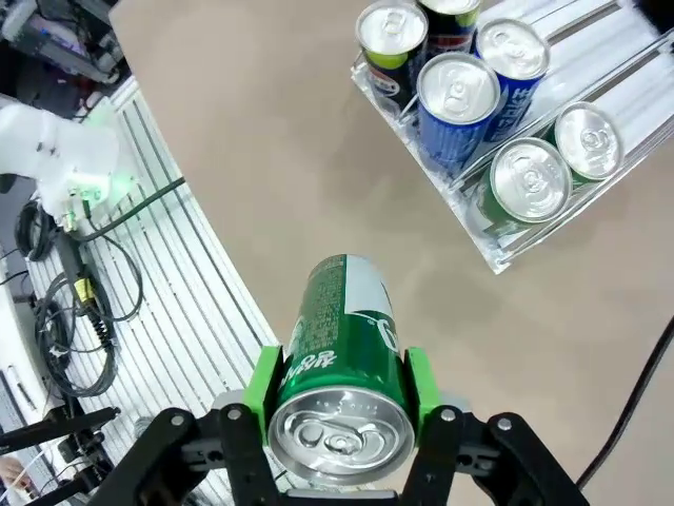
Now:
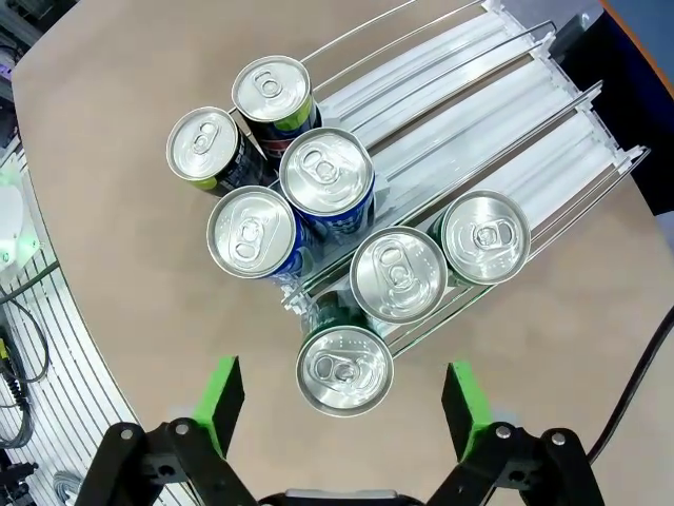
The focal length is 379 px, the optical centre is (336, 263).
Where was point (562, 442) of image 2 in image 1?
on the gripper
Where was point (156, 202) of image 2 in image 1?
[298, 110]
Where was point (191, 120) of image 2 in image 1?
[378, 8]
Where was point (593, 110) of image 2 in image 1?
[673, 52]
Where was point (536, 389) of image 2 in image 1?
[653, 289]
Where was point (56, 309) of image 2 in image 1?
[155, 242]
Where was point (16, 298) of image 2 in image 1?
[107, 234]
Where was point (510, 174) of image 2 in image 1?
[617, 96]
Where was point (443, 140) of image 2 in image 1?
[562, 64]
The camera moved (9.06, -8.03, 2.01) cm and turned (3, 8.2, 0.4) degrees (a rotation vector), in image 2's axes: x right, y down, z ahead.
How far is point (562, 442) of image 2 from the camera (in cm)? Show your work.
Match in image 1: it moves with the camera, so can't triangulate
Depth by eye ≈ 8.2 cm
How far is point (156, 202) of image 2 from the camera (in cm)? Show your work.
Match in image 1: (298, 110)
Lens distortion: too large to triangulate
Depth by eye ≈ 36.0 cm
